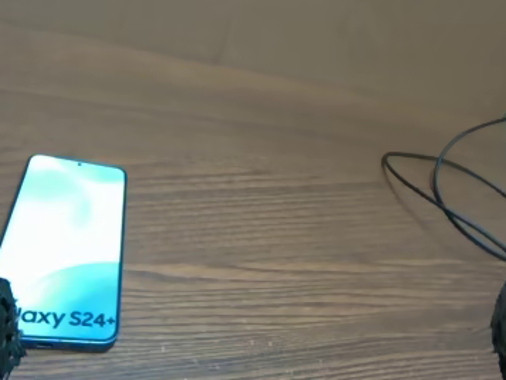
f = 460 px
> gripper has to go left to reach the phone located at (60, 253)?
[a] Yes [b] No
a
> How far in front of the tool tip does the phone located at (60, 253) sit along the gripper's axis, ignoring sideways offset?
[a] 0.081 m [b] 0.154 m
b
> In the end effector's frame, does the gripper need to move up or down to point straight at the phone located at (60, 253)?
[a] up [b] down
b
